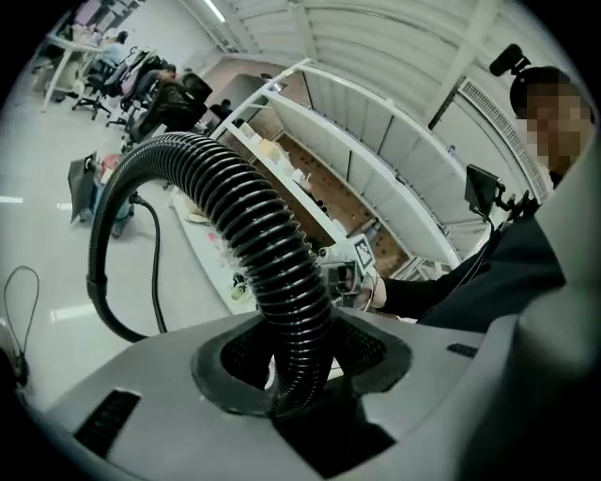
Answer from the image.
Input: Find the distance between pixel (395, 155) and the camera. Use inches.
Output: 40.1 in
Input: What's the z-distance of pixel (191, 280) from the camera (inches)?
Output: 36.8 in
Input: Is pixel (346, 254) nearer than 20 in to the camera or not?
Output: yes
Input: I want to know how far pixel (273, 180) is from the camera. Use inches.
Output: 61.3 in
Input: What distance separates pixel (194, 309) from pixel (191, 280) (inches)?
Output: 9.8 in
